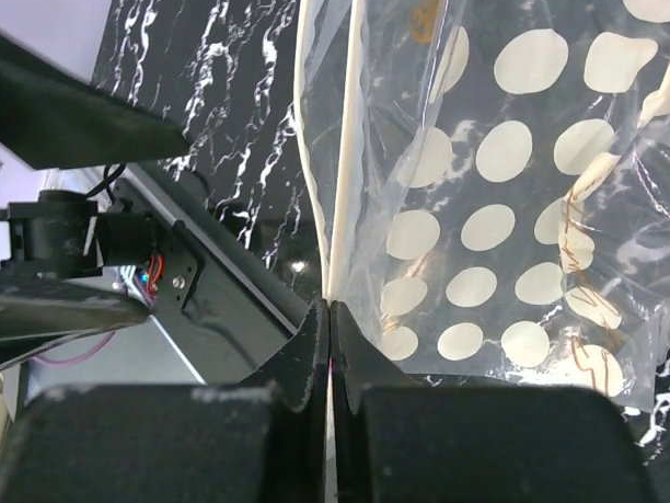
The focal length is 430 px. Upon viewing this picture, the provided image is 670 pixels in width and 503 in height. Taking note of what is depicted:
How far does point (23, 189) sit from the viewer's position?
0.68 m

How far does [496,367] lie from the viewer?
0.939 feet

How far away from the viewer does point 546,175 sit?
0.26 meters

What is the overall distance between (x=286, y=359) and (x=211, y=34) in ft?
1.50

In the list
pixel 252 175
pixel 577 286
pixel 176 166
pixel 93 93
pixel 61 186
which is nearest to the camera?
pixel 93 93

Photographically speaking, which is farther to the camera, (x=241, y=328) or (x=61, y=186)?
(x=61, y=186)

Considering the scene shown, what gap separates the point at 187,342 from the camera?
48.6 cm

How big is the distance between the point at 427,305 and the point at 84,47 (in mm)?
632

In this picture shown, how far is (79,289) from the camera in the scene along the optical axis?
121mm

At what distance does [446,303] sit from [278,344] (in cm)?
19.1

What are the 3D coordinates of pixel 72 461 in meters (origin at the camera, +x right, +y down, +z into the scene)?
(-0.019, 0.015, 0.030)

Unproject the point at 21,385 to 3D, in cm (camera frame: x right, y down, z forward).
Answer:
(-56.2, 23.9, 75.9)

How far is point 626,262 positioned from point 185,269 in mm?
409

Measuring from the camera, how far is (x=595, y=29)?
23.0 cm

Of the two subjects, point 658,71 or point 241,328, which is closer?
point 658,71

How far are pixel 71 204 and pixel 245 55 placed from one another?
0.22 m

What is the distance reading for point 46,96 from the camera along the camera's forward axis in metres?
0.14

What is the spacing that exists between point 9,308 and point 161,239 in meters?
0.40

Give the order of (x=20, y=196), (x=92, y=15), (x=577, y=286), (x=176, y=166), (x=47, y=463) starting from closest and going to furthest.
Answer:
(x=47, y=463) → (x=577, y=286) → (x=176, y=166) → (x=92, y=15) → (x=20, y=196)

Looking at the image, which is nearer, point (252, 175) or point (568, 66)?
point (568, 66)

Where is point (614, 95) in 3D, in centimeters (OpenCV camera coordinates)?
(15.6, -8.7, 23.7)

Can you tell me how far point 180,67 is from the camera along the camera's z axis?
48.7cm

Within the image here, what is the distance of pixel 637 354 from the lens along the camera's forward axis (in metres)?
0.24
